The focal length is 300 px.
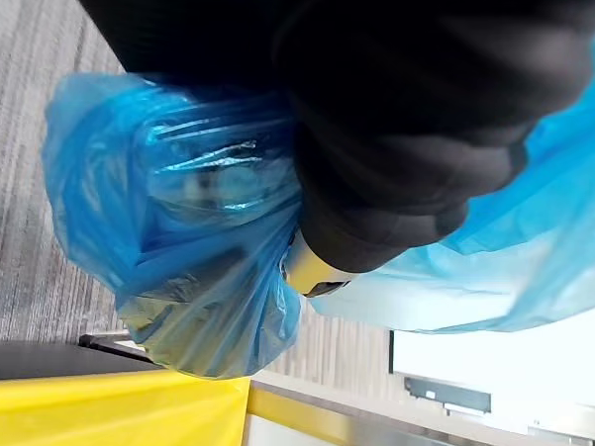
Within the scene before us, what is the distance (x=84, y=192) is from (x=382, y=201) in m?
0.08

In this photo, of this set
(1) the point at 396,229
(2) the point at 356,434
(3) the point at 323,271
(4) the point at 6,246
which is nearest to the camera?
(1) the point at 396,229

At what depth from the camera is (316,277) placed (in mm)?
102

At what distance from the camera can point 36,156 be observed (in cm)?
54.8

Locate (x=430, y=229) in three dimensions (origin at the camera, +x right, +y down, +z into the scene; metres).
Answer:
(0.031, 0.002, 0.068)

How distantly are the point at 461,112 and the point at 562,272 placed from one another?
156 mm

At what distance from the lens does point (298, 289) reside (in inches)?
4.71

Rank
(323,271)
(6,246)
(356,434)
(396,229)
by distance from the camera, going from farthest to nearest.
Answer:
(6,246)
(356,434)
(323,271)
(396,229)

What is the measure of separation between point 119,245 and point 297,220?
67 mm

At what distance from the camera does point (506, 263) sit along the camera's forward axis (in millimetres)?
152

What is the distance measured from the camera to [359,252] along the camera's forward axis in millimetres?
80

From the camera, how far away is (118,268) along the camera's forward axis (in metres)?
0.12

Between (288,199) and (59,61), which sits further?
(59,61)

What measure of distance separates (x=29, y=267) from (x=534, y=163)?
27.65 inches

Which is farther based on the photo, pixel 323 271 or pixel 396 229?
pixel 323 271

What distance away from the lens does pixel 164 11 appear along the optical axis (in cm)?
7.1

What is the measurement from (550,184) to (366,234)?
0.12 metres

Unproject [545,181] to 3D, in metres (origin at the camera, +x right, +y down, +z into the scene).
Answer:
(0.113, -0.019, 0.132)

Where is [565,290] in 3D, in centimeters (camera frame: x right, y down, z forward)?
(14.3, 3.6, 15.2)

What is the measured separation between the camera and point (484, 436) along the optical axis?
22.7 centimetres

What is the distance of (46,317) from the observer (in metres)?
0.55

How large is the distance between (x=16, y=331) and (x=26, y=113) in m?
0.37

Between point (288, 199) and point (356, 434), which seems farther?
point (356, 434)
